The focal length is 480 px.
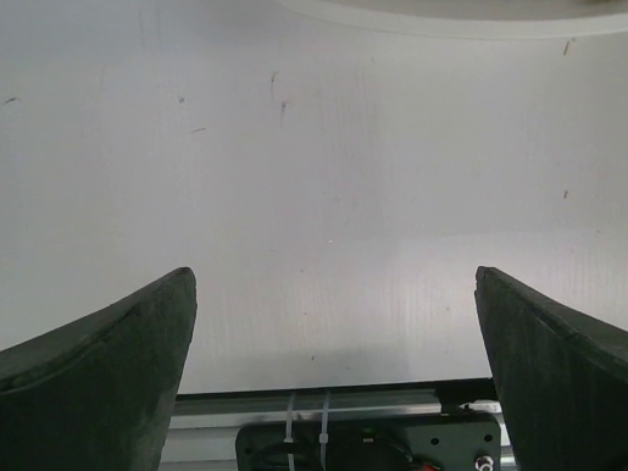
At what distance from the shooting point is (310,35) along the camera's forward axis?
0.294 meters

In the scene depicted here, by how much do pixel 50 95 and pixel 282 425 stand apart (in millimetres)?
283

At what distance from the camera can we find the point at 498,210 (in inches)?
12.44

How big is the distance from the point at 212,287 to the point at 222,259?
0.073 ft

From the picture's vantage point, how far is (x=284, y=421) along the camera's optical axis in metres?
0.364

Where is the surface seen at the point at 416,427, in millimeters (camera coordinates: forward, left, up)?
(360, -78, -146)

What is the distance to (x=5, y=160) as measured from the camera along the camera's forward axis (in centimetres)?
32.6

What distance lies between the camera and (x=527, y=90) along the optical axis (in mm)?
295

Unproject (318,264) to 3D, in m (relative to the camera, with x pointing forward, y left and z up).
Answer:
(0.332, -0.004, -0.020)

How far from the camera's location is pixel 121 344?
103 mm

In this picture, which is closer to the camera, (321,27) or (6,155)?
(321,27)

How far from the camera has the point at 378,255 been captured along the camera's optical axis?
0.329 meters

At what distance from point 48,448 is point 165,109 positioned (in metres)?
0.265

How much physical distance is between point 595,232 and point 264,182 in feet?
0.757

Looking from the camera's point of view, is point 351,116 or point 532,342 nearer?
point 532,342

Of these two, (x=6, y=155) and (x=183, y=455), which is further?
(x=183, y=455)

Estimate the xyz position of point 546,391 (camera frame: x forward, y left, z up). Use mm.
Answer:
(96, -48, -32)

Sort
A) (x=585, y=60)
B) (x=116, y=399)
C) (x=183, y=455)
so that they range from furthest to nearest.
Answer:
(x=183, y=455), (x=585, y=60), (x=116, y=399)

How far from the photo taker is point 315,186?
319 mm

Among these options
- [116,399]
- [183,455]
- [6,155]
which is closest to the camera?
[116,399]

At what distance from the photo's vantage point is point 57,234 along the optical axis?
1.107ft

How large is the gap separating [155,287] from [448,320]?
0.256 meters

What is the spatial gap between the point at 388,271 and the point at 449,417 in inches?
5.02
